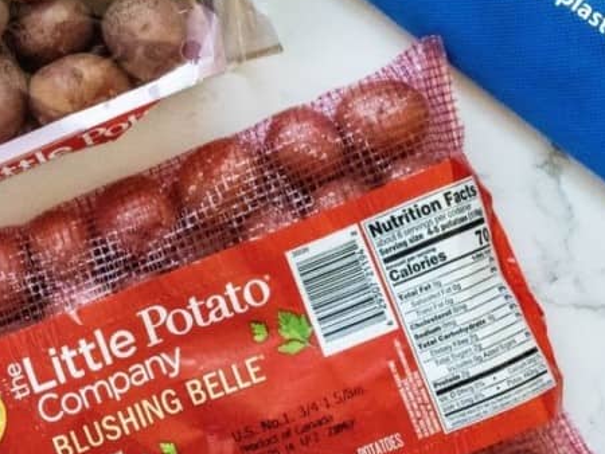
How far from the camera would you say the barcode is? 737 mm
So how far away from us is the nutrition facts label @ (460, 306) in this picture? 739 mm
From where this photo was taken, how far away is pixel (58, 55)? 724 mm
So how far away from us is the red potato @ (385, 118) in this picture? 750 mm
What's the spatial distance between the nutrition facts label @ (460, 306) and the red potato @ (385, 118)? 78 mm
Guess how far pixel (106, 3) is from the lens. 724 mm
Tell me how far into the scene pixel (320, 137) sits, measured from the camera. 750 mm
